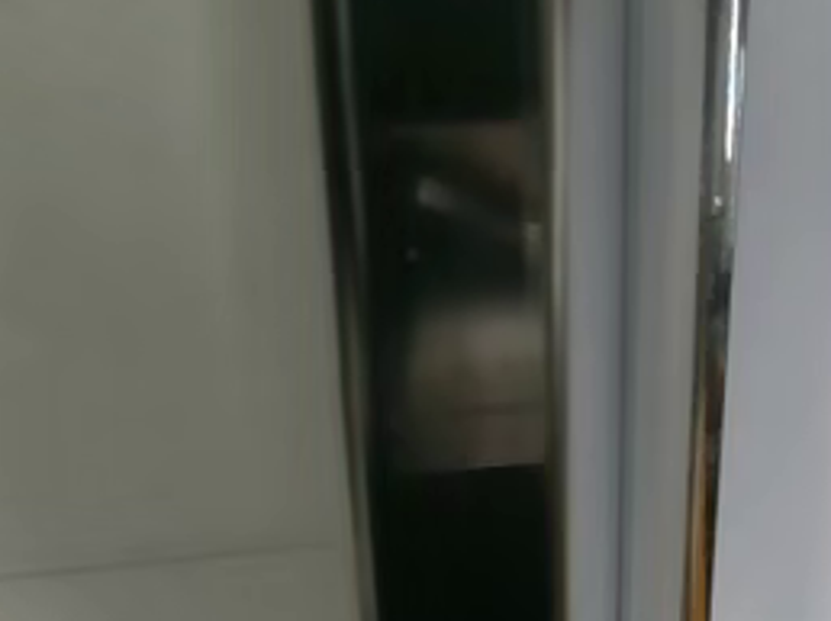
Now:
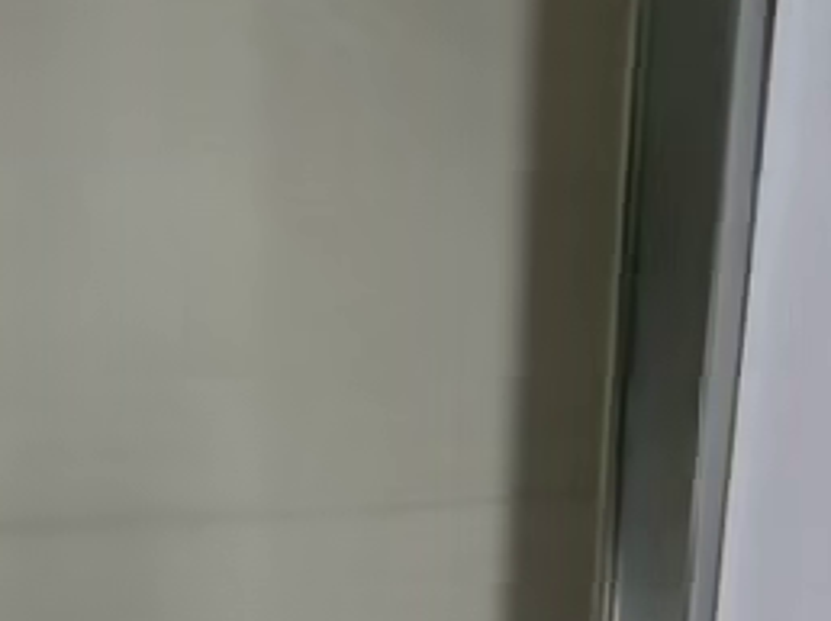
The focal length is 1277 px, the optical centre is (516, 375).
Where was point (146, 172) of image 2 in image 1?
out of view
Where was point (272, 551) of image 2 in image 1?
out of view
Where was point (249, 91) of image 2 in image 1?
out of view
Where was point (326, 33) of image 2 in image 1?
out of view
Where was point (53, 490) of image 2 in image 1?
out of view
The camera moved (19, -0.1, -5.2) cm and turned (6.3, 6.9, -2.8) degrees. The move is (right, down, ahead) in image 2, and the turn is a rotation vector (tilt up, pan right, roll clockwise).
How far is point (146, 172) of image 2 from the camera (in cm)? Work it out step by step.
Match in image 1: out of view, so can't triangulate
Depth by eye ≈ 15.9 cm
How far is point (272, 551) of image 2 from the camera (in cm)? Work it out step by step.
Match in image 1: out of view, so can't triangulate
Depth by eye ≈ 17.8 cm
